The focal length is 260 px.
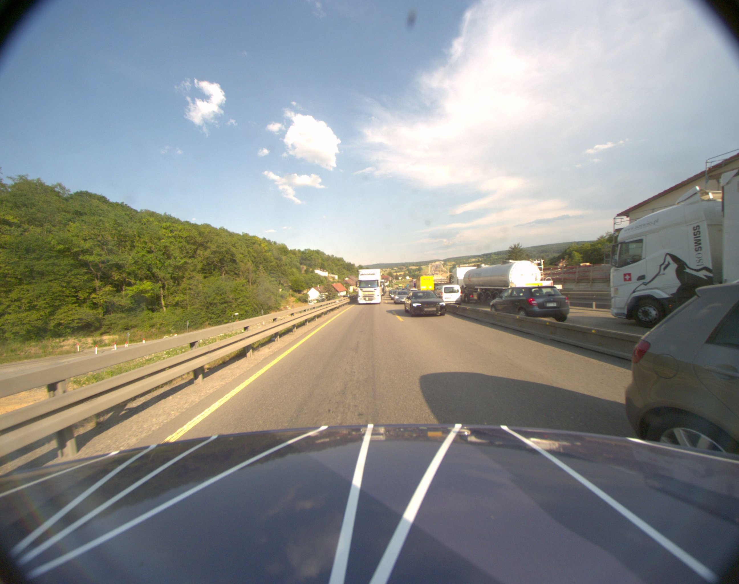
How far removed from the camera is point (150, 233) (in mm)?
54433

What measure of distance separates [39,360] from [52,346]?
7403 millimetres

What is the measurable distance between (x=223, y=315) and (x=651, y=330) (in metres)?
71.6

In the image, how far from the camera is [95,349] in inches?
1692

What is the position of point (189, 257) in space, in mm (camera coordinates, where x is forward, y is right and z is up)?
(60424, -42253, 8828)

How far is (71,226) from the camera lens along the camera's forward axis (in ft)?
165

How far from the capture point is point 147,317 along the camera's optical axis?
53.0m

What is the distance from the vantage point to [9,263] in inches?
1539

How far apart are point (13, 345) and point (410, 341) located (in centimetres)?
6588

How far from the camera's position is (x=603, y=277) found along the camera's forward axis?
21.4 metres

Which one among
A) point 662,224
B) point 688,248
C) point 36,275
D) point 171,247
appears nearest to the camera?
point 688,248

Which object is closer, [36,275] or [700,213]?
[700,213]

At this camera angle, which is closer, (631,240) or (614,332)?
(614,332)

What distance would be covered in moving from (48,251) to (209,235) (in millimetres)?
35773

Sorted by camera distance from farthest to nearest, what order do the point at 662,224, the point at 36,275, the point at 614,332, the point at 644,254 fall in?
the point at 36,275, the point at 644,254, the point at 662,224, the point at 614,332

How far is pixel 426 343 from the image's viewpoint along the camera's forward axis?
25.8ft

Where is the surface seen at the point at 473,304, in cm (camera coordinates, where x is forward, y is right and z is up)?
(2304, 914, -88)

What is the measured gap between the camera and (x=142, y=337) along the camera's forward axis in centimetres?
4911

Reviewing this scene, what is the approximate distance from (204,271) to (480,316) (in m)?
85.7

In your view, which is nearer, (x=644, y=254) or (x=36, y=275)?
(x=644, y=254)

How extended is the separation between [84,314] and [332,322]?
5423cm

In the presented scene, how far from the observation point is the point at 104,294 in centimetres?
4719

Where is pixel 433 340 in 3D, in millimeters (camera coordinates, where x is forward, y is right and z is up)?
(8189, 1972, -1452)
